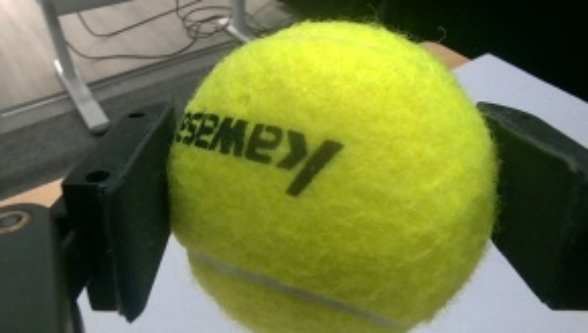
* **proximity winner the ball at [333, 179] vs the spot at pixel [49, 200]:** The ball at [333, 179].
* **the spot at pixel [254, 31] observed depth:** 81.6in.
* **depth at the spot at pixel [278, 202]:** 3.2in.
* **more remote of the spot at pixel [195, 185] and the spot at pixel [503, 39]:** The spot at pixel [503, 39].
